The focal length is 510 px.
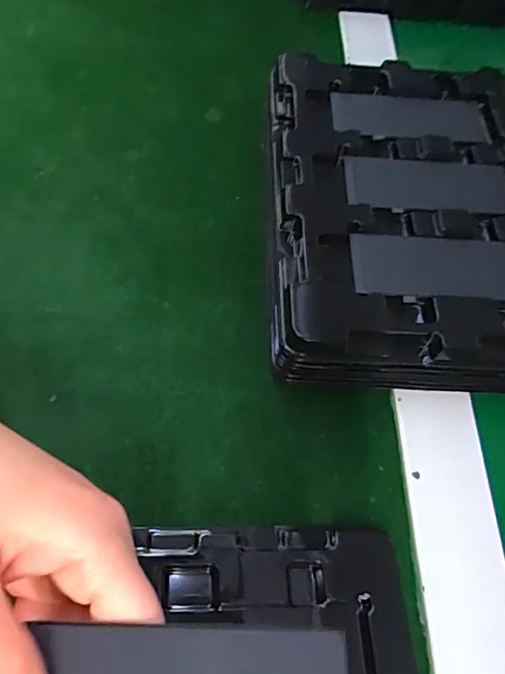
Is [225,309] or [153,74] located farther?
[153,74]

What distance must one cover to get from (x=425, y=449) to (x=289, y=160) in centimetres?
17.1

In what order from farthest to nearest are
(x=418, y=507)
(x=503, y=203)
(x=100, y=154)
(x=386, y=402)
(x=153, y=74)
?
(x=153, y=74), (x=100, y=154), (x=503, y=203), (x=386, y=402), (x=418, y=507)

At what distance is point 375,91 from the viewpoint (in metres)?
0.34

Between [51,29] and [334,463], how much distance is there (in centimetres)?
36.6

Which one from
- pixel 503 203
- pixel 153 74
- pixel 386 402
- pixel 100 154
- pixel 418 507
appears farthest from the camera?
pixel 153 74

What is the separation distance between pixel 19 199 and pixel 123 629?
0.26m

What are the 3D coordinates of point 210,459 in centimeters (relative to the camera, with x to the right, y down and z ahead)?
(-2.1, 6.0, 24.1)

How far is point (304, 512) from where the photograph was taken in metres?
0.23

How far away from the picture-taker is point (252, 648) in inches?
5.14

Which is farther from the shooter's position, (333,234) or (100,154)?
(100,154)

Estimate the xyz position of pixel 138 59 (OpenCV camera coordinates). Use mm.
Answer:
(-82, -197, 378)

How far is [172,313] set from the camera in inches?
11.01

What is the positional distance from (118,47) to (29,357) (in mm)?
256

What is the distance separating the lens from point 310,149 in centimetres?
29.8

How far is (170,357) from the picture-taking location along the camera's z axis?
0.870 ft

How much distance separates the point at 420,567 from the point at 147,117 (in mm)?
317

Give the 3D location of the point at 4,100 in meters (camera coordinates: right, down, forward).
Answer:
(-0.166, -0.156, 0.343)

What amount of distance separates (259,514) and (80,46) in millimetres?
349

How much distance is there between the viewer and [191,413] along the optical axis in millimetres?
251

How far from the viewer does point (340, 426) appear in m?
0.26

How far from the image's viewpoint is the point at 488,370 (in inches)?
9.84

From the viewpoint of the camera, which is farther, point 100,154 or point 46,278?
point 100,154
